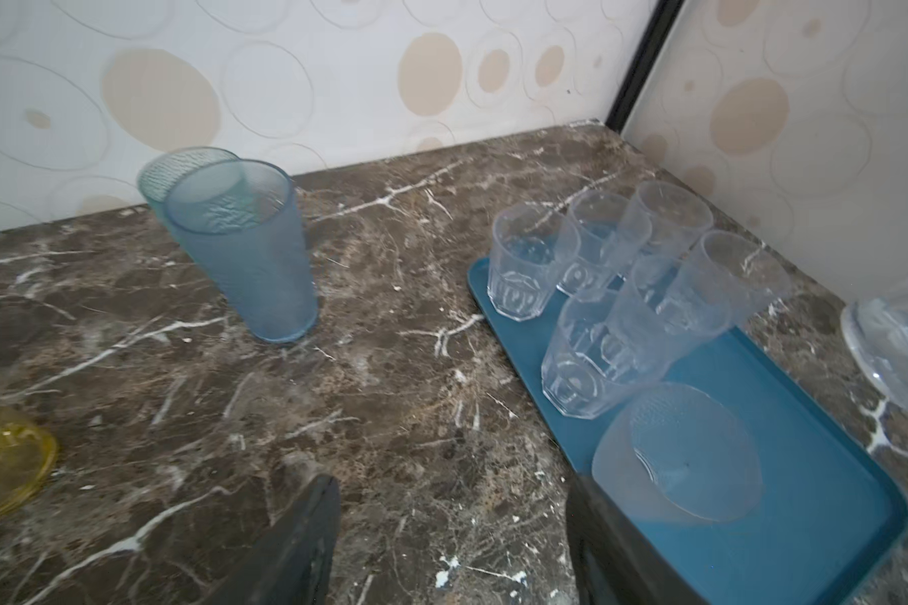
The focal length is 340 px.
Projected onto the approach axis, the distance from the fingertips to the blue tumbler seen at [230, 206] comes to 22.8 cm.
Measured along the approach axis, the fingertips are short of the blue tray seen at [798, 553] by 9.3 cm.
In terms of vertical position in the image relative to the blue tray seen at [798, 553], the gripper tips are further up.
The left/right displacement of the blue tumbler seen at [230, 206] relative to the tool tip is 18.6 cm to the left.
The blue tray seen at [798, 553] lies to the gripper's right.
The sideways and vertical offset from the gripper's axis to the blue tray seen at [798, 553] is 27.7 cm to the right and 20.1 cm down.
